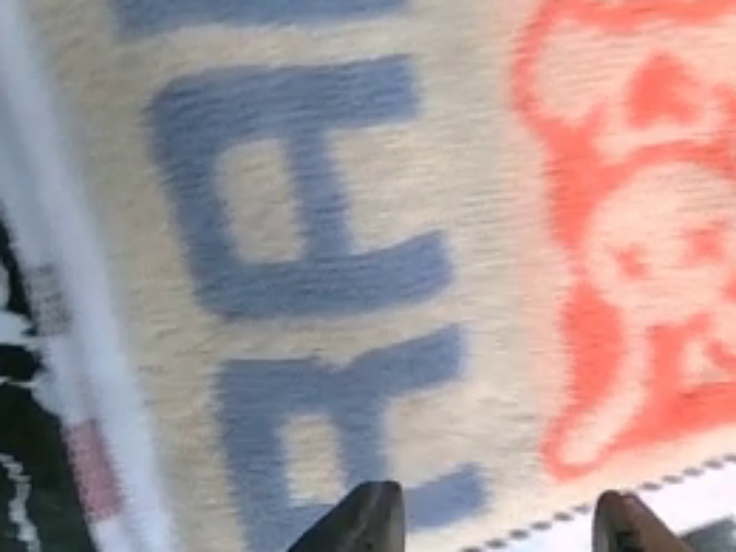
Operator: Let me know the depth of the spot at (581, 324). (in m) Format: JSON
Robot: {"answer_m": 0.184}
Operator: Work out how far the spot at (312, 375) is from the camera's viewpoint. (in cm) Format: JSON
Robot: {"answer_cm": 17.1}
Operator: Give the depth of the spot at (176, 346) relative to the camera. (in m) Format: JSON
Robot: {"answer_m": 0.165}
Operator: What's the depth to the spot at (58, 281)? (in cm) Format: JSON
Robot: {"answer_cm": 16.1}
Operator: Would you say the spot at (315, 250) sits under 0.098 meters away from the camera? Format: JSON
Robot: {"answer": false}
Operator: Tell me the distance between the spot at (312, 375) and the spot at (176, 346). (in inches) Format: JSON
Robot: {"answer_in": 0.8}
